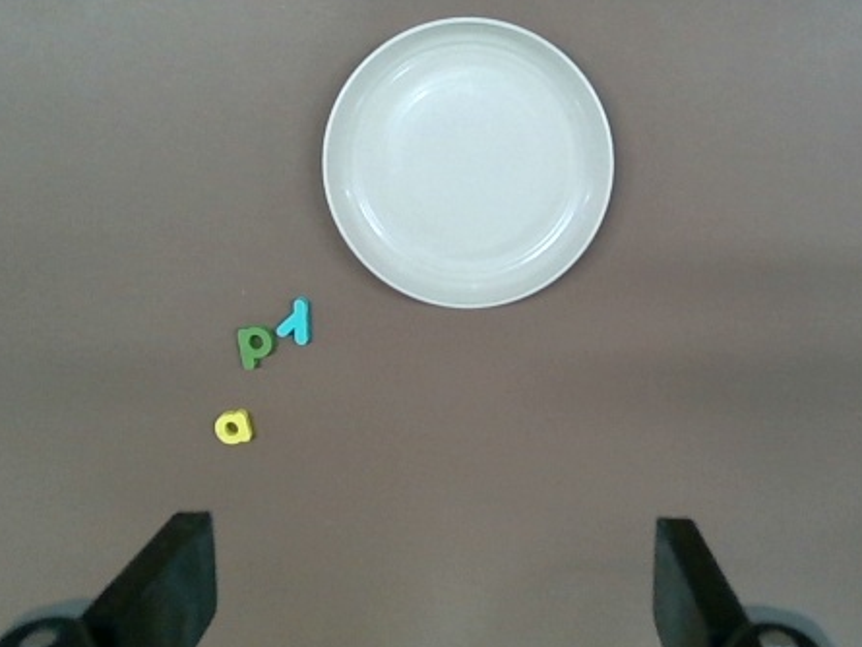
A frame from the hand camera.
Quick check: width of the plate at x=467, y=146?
197 millimeters
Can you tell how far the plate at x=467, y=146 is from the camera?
529 millimeters
